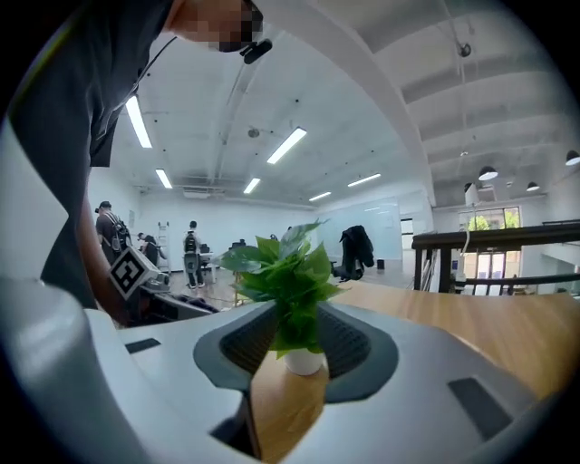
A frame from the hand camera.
depth of the point at x=200, y=304 - 21 centimeters
Distance (the point at x=321, y=135, the point at x=269, y=132) - 137 centimeters
3D dist the point at x=200, y=304 to the point at x=303, y=108 - 351 centimeters
